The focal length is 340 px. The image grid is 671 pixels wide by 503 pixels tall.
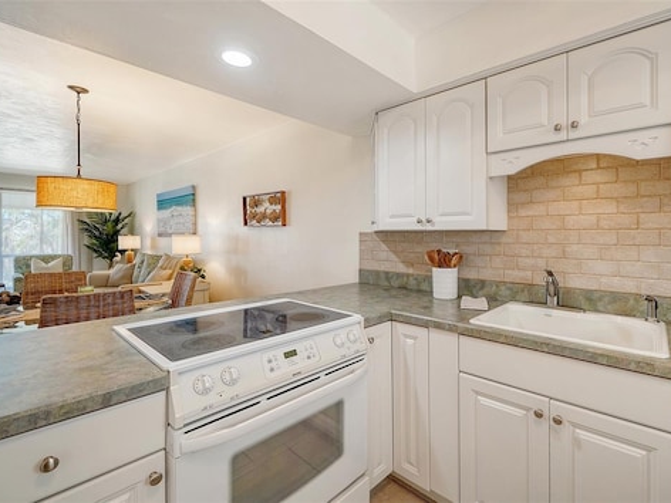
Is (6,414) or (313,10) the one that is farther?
(313,10)

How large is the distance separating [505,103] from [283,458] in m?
1.72

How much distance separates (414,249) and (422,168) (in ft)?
1.95

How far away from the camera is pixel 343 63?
1.52 metres

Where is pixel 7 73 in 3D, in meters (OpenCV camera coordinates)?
(-2.28, -1.26, 2.63)

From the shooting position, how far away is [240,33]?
1327 millimetres

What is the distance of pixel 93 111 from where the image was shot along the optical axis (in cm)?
328

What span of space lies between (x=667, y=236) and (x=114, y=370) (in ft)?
6.71

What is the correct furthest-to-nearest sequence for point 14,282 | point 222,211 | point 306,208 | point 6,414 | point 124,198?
point 124,198 > point 14,282 > point 222,211 > point 306,208 > point 6,414

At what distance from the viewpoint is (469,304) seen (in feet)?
5.49

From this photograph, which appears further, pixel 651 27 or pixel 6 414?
pixel 651 27

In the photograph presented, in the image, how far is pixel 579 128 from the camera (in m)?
1.28

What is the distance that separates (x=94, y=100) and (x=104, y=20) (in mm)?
2128

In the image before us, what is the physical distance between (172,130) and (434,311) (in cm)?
340

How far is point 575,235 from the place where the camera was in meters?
1.55

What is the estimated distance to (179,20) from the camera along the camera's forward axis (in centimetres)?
127

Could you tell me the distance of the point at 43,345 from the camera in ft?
3.92

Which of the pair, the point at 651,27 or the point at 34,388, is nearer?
the point at 34,388

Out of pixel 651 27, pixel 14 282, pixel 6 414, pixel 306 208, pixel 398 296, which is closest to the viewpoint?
pixel 6 414

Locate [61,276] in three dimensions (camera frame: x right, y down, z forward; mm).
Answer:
(-2388, 221, 3257)

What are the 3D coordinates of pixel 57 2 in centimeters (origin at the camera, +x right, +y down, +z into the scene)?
(-89, -81, 120)

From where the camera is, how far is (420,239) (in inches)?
86.5

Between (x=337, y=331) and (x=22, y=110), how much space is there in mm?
3789
